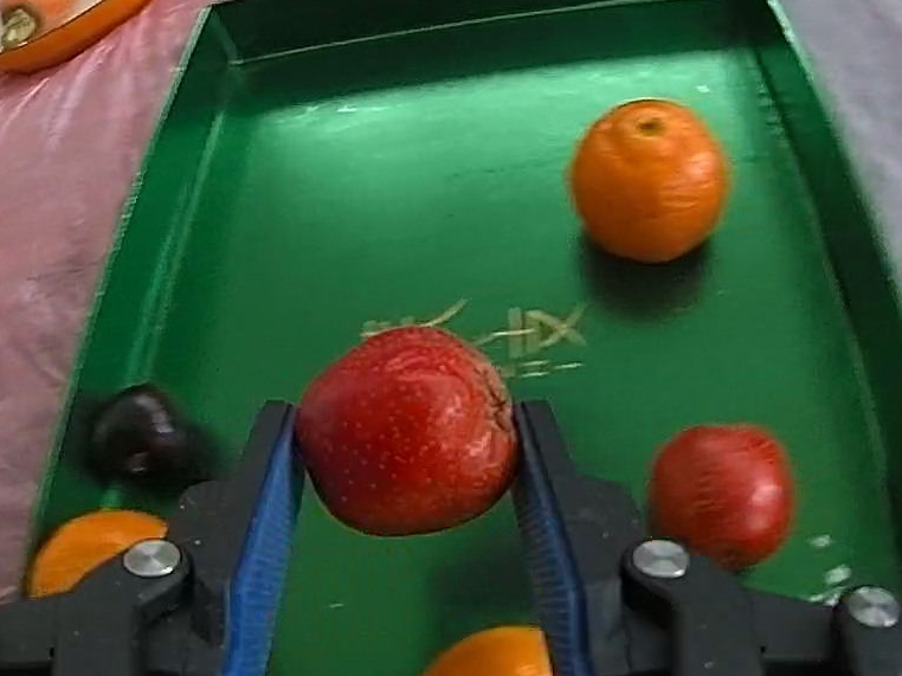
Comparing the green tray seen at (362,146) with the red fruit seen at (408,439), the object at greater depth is the green tray.
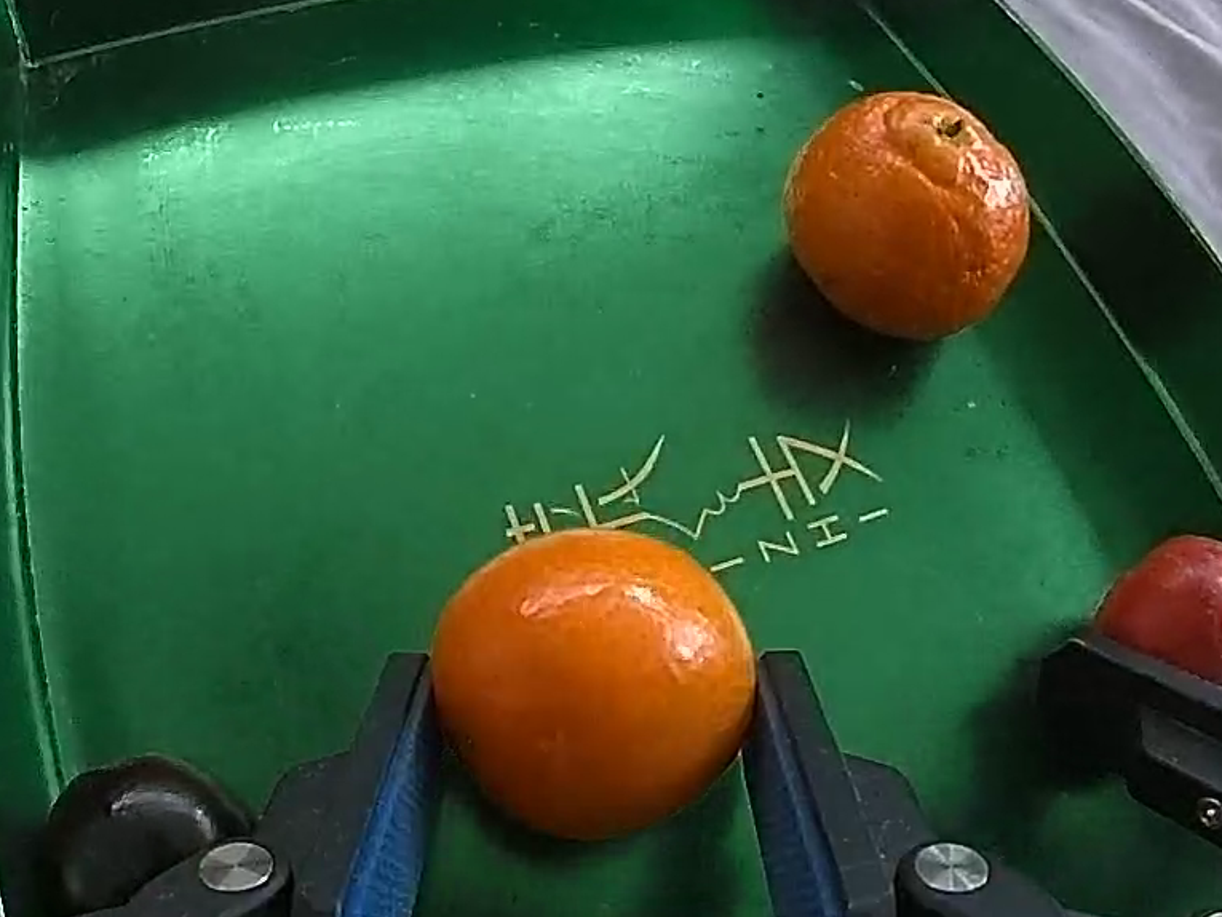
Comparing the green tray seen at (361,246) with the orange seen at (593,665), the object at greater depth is the green tray.
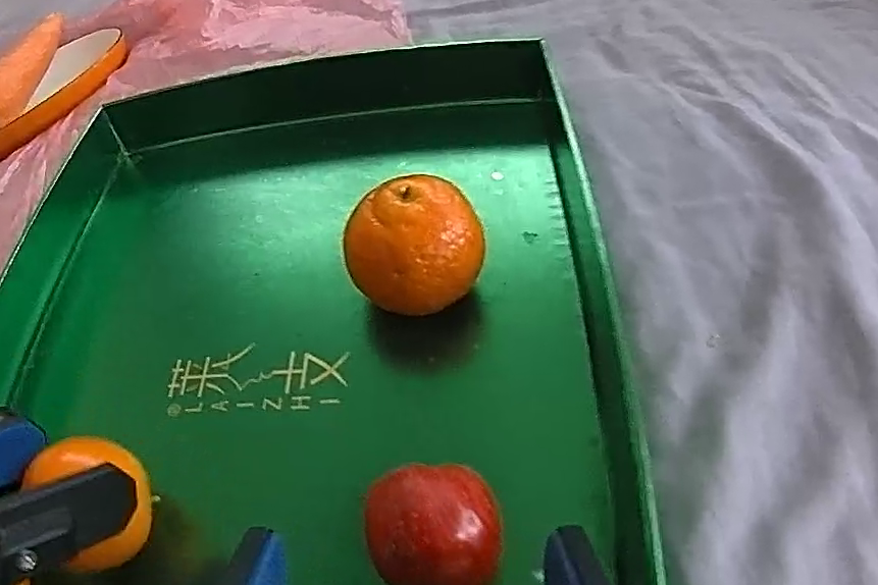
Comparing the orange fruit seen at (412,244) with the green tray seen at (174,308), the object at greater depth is the green tray.
